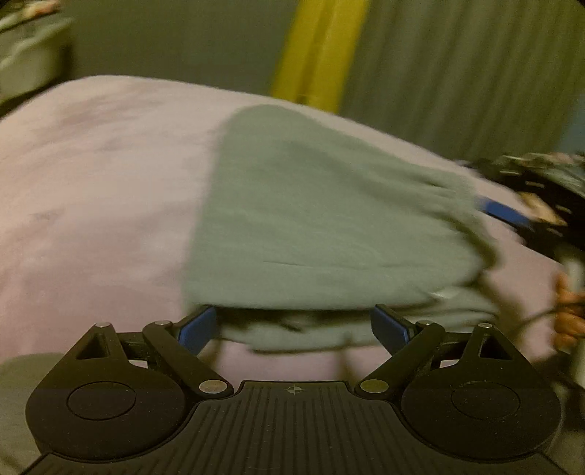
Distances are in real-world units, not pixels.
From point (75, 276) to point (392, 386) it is 24 cm.
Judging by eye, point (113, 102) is 38 cm from the camera.
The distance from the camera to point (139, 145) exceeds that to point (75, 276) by 14 cm.
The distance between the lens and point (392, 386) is 6 cm.
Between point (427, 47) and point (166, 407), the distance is 135 cm.
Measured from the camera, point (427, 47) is 87 cm away.
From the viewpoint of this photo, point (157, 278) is 20 cm away.
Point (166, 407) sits 5 cm from the camera.
